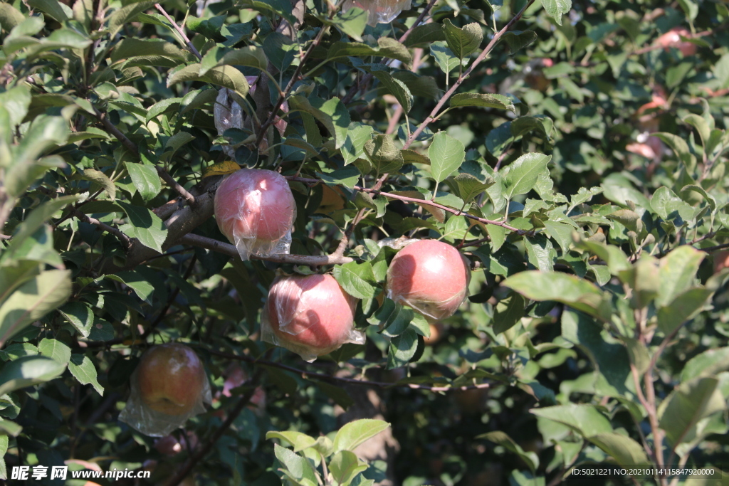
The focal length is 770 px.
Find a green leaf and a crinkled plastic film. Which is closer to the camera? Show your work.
Green leaf: at (558, 290), depth ~ 54.1 cm
Crinkled plastic film: at (309, 315), depth ~ 74.5 cm
Depths: 54.1 < 74.5
Answer: green leaf
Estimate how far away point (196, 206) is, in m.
0.767
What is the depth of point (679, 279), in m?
0.551
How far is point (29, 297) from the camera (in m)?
0.544
